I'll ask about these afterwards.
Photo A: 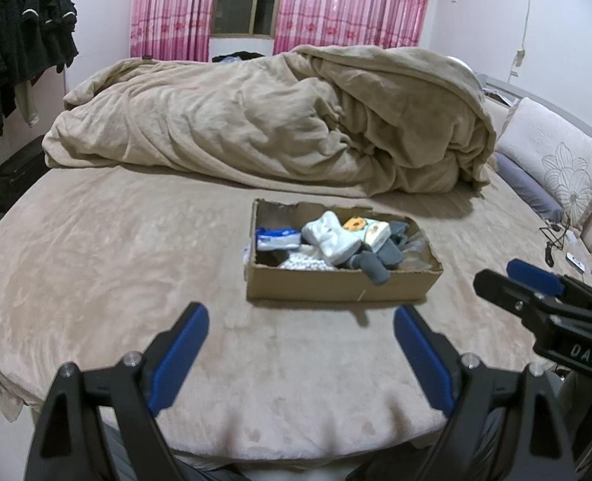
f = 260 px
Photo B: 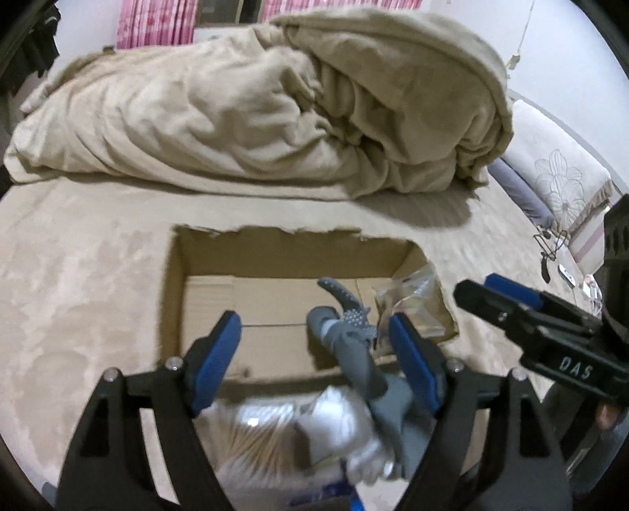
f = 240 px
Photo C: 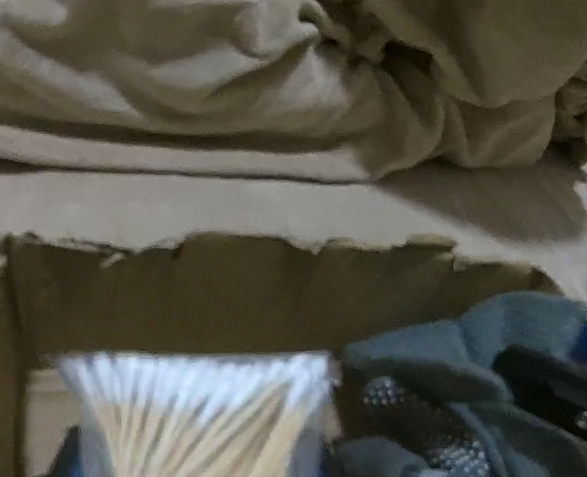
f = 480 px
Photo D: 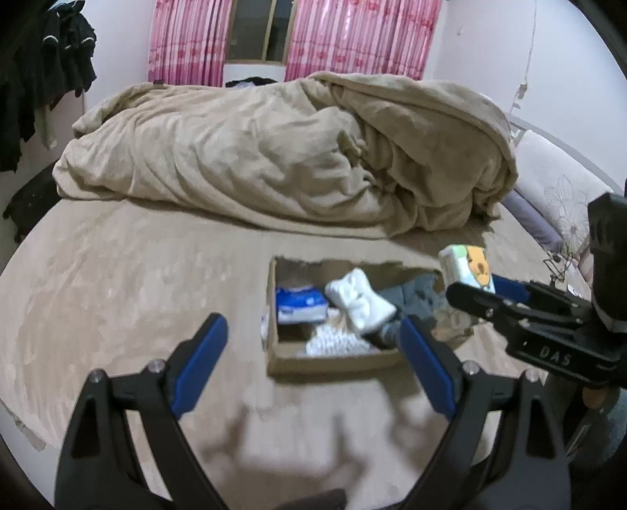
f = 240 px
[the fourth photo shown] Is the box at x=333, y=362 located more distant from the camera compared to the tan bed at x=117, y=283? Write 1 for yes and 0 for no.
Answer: 0
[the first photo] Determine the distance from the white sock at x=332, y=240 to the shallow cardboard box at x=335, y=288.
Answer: Looks like 6.0cm.
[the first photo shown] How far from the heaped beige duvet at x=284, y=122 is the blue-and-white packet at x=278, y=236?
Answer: I get 24.4cm.
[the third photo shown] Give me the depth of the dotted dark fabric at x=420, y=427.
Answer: 14.8cm.
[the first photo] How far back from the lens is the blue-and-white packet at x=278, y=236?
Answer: Its depth is about 31.9cm.
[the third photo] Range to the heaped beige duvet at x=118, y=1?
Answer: Estimated at 23.3cm.
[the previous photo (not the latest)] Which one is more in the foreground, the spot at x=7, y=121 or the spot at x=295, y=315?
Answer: The spot at x=295, y=315.
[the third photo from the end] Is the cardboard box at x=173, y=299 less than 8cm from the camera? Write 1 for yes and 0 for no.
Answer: 0
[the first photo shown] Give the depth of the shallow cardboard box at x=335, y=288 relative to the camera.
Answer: The shallow cardboard box at x=335, y=288 sits about 30.4cm away.
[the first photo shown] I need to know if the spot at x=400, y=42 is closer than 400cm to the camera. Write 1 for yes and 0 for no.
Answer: 1
